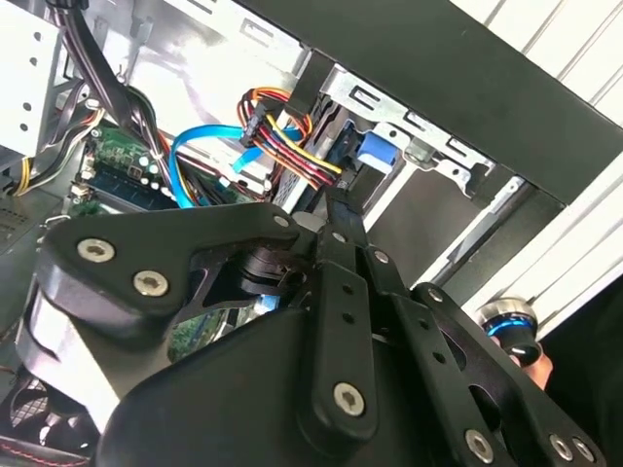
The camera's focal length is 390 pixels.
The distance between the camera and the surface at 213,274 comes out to 9.8 centimetres.
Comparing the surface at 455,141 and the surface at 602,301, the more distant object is the surface at 602,301.
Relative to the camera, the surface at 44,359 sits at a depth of 7.0 centimetres.
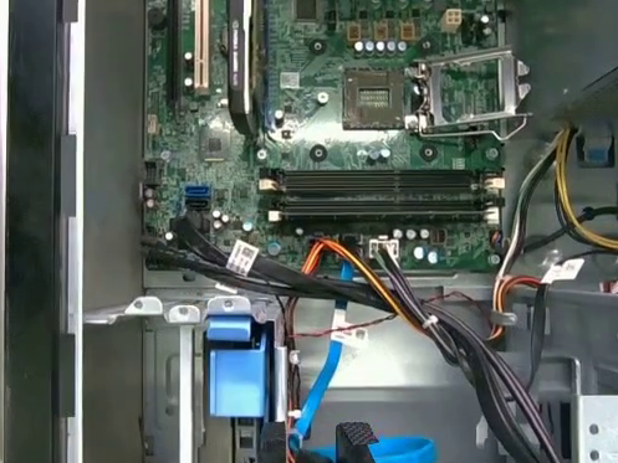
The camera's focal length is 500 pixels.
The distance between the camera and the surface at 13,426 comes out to 17.1 centimetres.
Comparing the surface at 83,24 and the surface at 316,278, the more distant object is the surface at 316,278.
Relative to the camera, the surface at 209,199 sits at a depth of 33.3 centimetres.
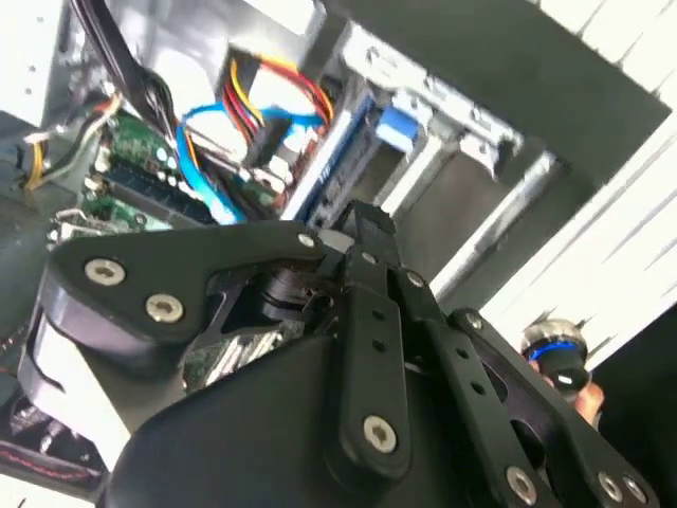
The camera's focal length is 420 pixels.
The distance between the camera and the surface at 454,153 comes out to 32.4 centimetres.
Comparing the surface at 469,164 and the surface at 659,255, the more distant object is the surface at 659,255.
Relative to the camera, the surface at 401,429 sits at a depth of 6.5 centimetres.
